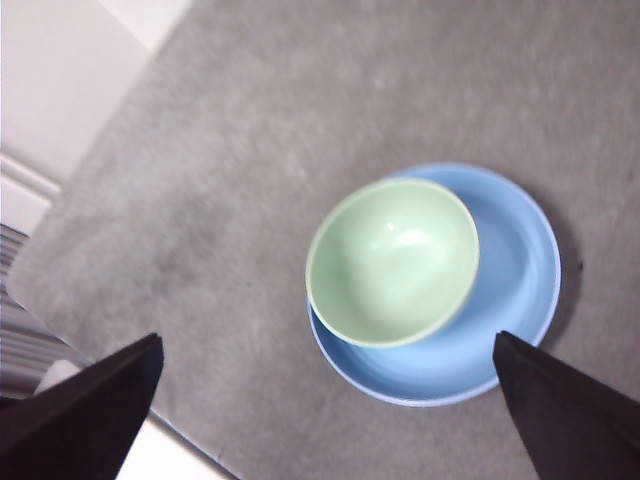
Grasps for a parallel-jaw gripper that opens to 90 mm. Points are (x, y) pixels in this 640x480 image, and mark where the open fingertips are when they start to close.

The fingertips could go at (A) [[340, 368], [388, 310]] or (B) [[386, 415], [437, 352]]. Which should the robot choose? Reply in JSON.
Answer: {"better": "A", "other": "finger_hits_object"}

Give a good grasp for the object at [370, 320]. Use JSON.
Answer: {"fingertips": [[322, 348], [409, 279]]}

